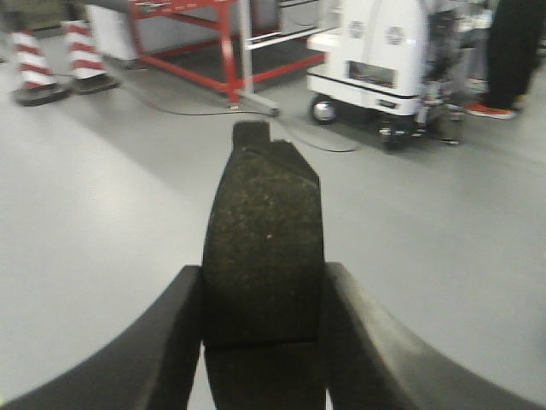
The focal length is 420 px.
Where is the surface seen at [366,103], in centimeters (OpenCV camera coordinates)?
(55.6, -44.3, 225.9)

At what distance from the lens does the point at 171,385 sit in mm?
79

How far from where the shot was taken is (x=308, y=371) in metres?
0.120

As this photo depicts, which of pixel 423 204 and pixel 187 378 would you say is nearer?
pixel 187 378

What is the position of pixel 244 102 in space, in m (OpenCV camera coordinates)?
(-0.126, -0.579, 2.886)

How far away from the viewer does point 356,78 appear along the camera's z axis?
7.332 feet

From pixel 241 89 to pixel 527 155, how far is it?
177.1 centimetres

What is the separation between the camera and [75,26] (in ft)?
10.081

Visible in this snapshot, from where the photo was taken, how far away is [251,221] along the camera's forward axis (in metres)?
0.115

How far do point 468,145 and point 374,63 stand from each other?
70.3 centimetres

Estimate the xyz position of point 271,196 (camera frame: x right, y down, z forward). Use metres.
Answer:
(0.002, 0.003, 0.117)

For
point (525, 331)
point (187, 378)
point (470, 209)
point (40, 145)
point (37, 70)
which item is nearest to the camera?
point (187, 378)

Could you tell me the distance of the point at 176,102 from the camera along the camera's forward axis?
2976mm

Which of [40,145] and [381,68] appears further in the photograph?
[40,145]

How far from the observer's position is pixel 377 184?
6.622 ft

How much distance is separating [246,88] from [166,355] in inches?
113.36

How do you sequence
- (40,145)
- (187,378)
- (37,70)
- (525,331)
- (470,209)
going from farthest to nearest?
1. (37,70)
2. (40,145)
3. (470,209)
4. (525,331)
5. (187,378)

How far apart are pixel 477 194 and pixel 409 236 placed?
1.522ft

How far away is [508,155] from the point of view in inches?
86.20

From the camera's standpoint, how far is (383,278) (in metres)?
1.529

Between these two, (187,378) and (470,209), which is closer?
(187,378)

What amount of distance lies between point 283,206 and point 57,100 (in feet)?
11.225

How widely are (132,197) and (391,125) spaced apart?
1.366 meters
